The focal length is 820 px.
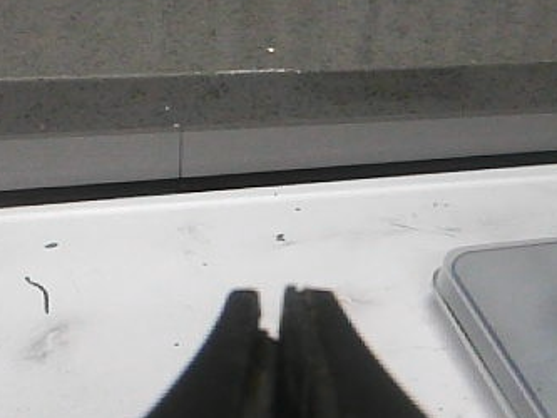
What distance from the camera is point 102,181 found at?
1.866 feet

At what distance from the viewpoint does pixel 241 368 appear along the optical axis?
3.93 inches

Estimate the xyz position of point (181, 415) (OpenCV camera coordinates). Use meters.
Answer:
(-0.010, 0.021, 0.086)

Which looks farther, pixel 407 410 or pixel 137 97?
pixel 137 97

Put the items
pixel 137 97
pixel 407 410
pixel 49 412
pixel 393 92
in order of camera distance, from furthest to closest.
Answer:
pixel 393 92, pixel 137 97, pixel 49 412, pixel 407 410

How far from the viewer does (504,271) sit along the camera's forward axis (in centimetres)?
47.8

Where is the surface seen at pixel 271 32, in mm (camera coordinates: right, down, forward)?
(-5, -127, 586)

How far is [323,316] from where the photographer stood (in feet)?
0.373

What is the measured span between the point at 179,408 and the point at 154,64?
0.462 metres

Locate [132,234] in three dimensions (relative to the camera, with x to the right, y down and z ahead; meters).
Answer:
(-0.095, 0.017, 0.539)

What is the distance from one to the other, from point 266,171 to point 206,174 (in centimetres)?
4.5

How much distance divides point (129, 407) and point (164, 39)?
0.256 m

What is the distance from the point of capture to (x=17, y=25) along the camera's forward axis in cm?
56.0

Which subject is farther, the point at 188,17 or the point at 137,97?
the point at 188,17

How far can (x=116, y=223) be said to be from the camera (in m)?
0.547

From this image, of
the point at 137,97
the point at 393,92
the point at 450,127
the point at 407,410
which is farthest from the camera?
the point at 450,127

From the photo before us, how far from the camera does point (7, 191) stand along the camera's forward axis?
1.821ft

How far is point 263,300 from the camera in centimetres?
49.7

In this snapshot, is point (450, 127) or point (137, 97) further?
point (450, 127)

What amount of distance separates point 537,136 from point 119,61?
0.327 meters

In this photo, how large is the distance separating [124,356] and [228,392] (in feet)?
1.227

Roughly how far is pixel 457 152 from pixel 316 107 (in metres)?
0.136

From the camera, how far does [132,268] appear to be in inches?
20.14
